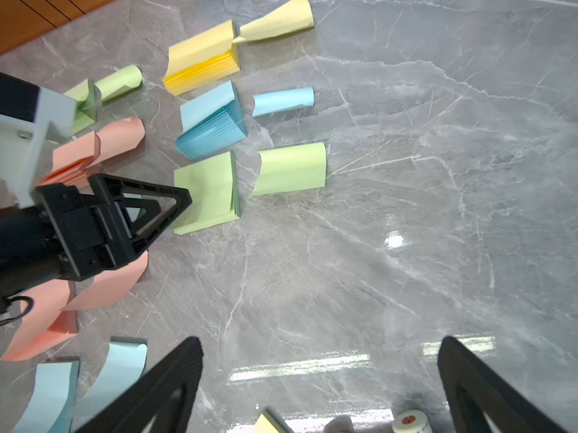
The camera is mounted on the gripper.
How far do I need to slide sideways to line up with the loose pink page @ (107,285)? Answer: 254 millimeters to the left
How far must you still advance to be level with the loose pink page @ (107,285)? Answer: 157 millimeters
